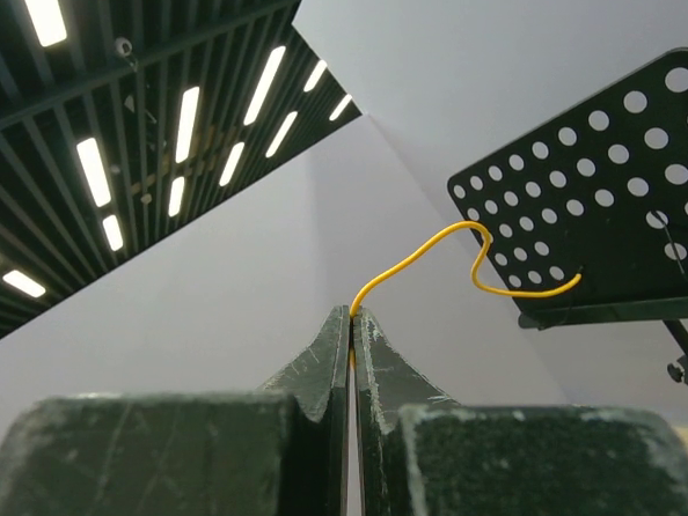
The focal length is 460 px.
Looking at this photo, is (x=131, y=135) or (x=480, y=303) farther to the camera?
(x=131, y=135)

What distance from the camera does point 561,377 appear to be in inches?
45.20

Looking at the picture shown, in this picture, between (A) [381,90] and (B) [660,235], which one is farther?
(A) [381,90]

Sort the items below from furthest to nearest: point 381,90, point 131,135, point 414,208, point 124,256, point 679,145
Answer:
1. point 124,256
2. point 131,135
3. point 414,208
4. point 381,90
5. point 679,145

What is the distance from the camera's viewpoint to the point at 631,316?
1.868 ft

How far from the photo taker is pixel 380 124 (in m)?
1.10

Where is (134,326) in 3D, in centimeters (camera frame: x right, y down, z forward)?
(-37.4, 12.4, 82.1)

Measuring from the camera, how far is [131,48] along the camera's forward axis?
2752mm

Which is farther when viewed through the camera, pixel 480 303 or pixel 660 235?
pixel 480 303

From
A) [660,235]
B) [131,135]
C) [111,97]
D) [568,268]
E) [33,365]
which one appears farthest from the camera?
[131,135]

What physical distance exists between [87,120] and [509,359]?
118.14 inches

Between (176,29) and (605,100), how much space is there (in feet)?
10.01

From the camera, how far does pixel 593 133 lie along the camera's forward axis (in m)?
0.50

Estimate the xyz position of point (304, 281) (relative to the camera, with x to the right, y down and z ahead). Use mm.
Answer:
(-83, 50, 963)

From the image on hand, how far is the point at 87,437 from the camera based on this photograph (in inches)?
1.27

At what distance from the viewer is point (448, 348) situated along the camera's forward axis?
1068 mm

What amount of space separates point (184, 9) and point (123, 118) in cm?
85.6

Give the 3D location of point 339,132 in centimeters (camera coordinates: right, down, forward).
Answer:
(-0.9, -29.4, 107.0)

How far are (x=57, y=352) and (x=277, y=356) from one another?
37.8 centimetres

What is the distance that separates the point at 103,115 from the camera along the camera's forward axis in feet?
9.91

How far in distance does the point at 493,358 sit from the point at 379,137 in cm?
61.2

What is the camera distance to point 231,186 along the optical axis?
4.92m

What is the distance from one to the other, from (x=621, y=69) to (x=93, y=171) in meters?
3.54
